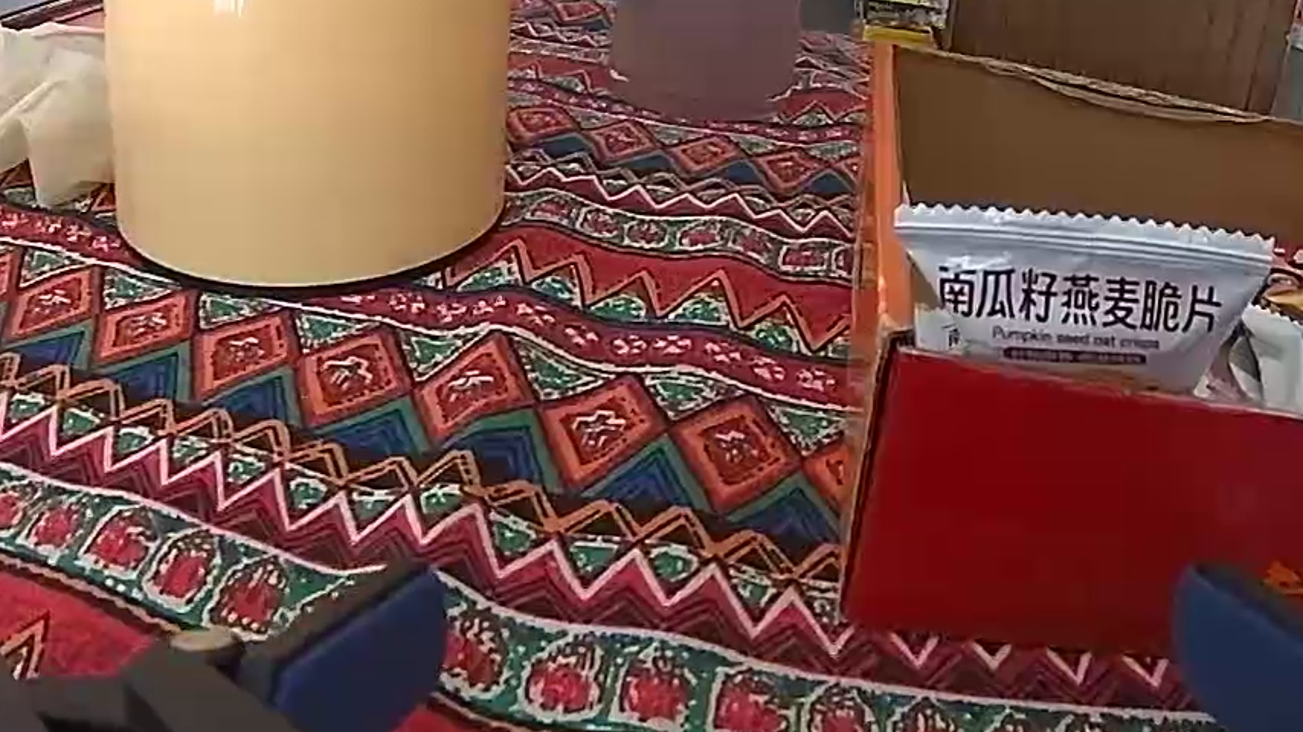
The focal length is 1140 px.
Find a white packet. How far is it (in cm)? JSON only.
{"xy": [1035, 288], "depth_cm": 19.3}
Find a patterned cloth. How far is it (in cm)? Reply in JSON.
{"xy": [594, 414], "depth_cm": 29.3}
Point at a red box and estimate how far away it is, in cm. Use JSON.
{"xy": [1018, 510], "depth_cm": 21.4}
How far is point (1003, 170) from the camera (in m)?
0.420
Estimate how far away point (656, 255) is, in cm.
38.1
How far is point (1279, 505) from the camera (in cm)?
21.0
